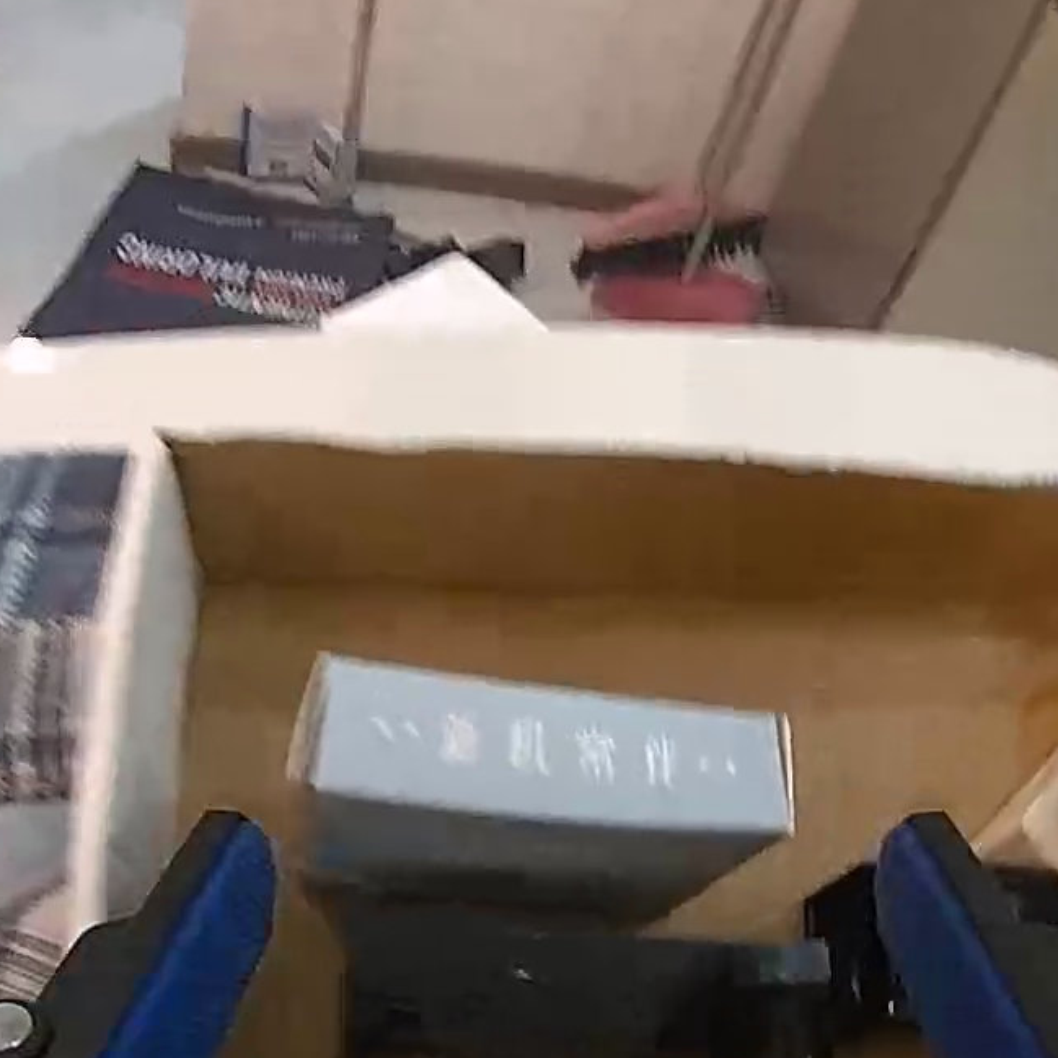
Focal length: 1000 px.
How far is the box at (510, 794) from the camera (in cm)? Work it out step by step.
Real span ≈ 6.5 cm
Endpoints: (290, 765), (788, 832)
Span in pixels = sqrt((788 - 290)^2 + (832 - 765)^2) = 502 px
Distance from the camera = focal length * real span / span in pixels = 1000 * 6.5 / 502 = 12.9 cm
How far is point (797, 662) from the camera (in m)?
0.20
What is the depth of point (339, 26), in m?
1.23
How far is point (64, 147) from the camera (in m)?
1.40
